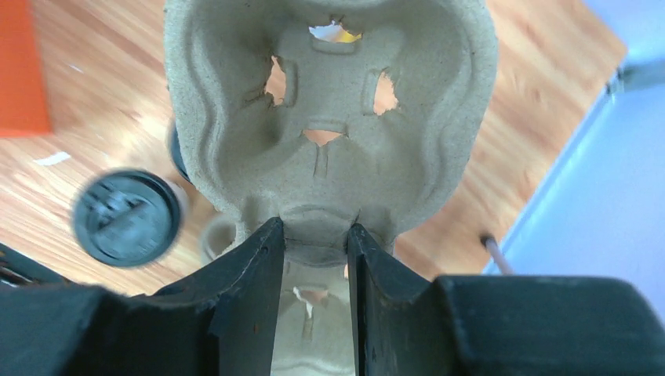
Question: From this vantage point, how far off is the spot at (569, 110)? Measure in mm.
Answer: about 502 millimetres

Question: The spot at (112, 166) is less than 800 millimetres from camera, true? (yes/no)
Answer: yes

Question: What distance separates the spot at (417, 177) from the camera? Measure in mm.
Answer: about 131 millimetres

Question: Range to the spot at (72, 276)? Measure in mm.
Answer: about 397 millimetres

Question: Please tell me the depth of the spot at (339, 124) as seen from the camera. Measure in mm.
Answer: about 155 millimetres

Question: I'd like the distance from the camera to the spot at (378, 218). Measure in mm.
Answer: about 141 millimetres

